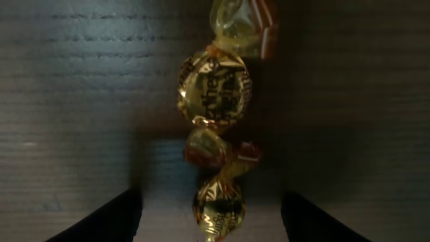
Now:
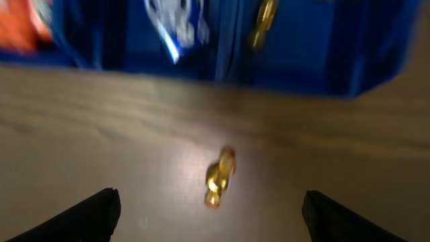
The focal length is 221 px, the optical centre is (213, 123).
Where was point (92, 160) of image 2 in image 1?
out of view
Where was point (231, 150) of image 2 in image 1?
out of view
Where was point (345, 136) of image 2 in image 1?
out of view
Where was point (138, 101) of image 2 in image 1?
out of view
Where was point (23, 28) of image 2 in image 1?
out of view
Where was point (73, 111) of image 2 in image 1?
out of view
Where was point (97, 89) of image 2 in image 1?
out of view
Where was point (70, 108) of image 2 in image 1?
out of view
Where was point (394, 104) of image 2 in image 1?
out of view
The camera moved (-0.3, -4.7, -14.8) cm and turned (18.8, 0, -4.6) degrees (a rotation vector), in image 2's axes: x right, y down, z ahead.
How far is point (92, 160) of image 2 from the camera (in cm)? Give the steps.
Match in image 1: out of view, so can't triangulate
Depth ≈ 21.7 cm
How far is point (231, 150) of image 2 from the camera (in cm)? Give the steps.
Match in image 1: out of view, so can't triangulate
Depth ≈ 21.8 cm
